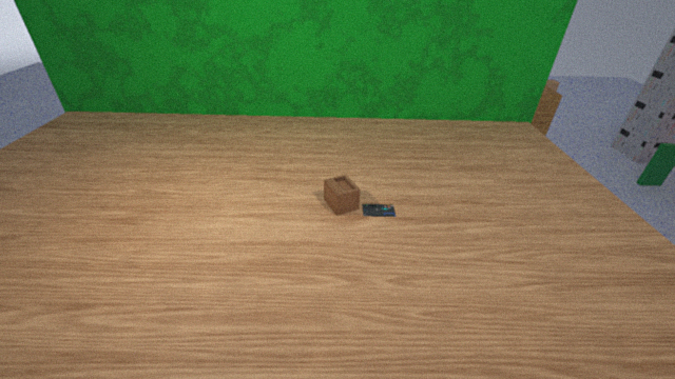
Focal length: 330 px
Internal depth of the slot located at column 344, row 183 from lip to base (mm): 13 millimeters
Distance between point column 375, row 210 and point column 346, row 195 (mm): 101 millimeters
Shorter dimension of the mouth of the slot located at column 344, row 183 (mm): 33 millimeters
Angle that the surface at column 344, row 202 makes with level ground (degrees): 90°
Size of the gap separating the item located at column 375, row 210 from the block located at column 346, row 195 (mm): 10 millimeters
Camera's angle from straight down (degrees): 55°
